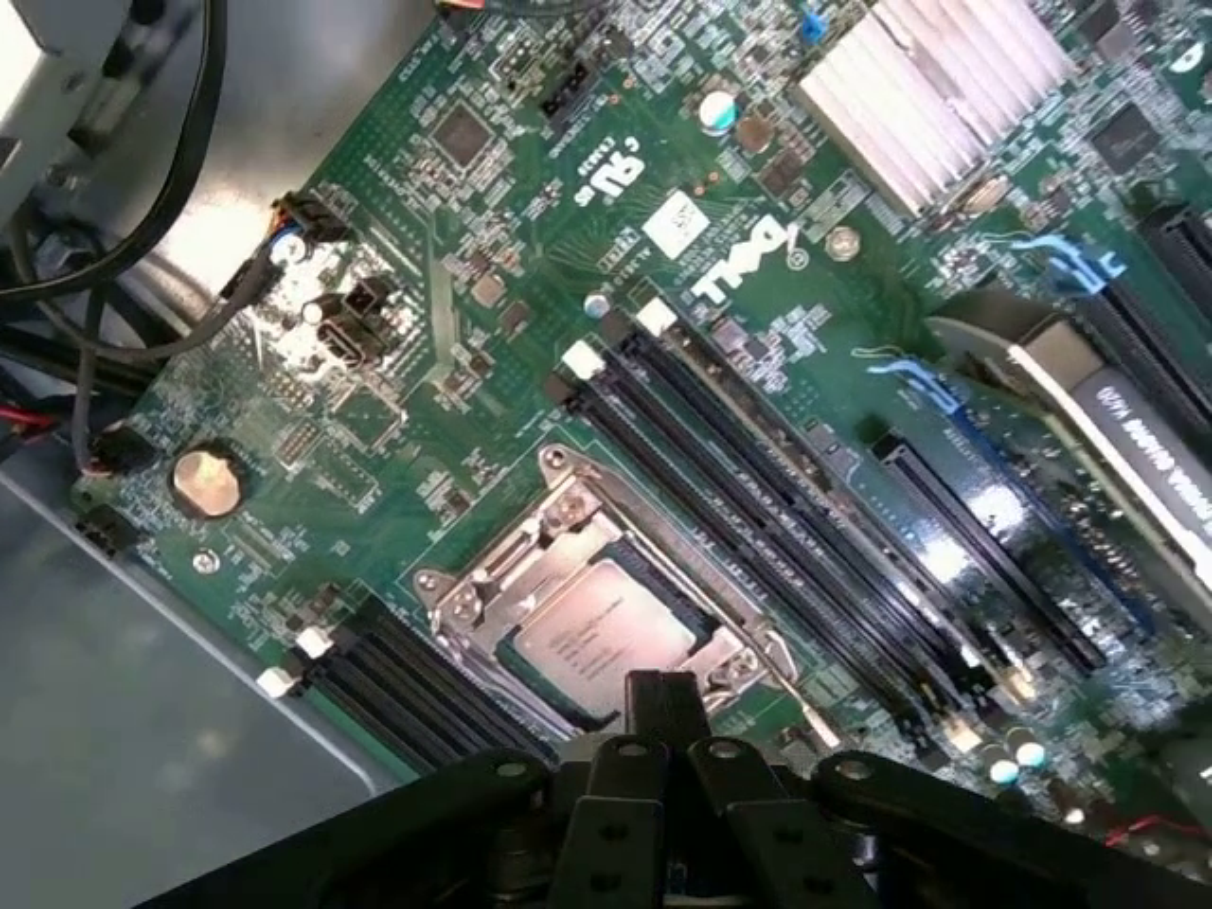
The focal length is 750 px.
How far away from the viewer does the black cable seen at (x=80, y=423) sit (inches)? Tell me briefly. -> The distance from the camera to the black cable seen at (x=80, y=423) is 7.4 in.
